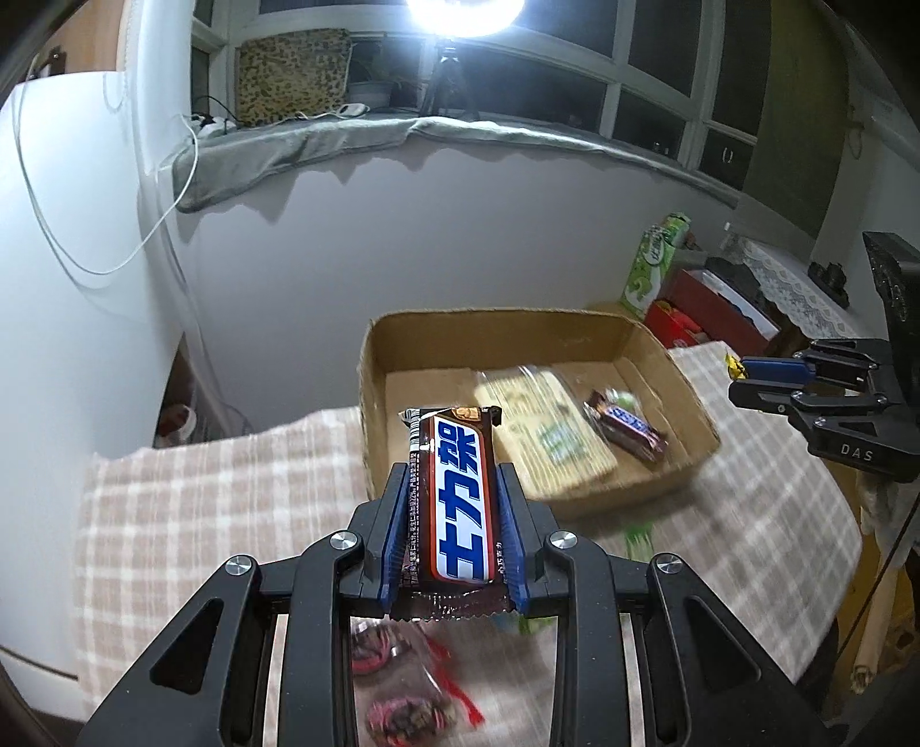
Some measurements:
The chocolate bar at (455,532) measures 1.1 in across.
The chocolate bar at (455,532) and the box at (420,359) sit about 9.0 in from each other.
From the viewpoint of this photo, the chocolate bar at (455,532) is 3.7 in away.
